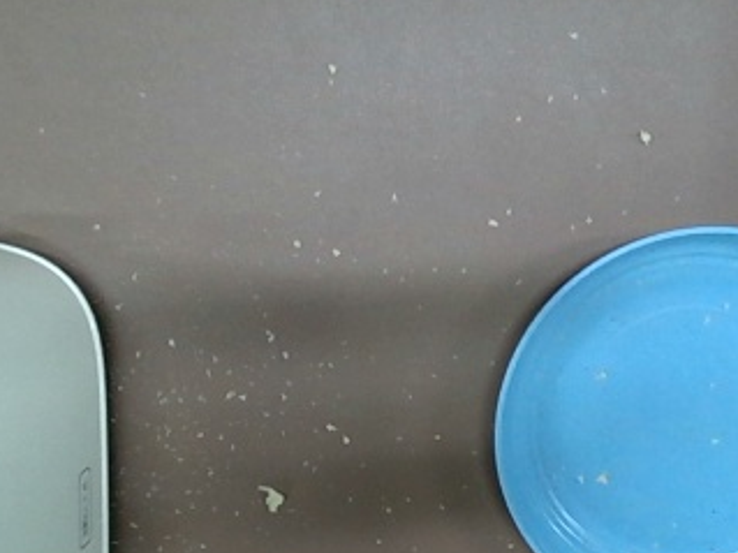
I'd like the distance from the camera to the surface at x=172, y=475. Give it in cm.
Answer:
around 45.4 centimetres
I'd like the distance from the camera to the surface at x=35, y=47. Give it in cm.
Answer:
around 43.2 centimetres
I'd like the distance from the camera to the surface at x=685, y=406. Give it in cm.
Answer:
around 42.9 centimetres
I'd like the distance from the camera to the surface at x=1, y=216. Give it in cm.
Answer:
around 44.2 centimetres
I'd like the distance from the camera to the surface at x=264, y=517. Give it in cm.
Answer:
around 45.5 centimetres
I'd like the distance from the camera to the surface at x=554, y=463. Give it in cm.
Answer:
around 43.5 centimetres
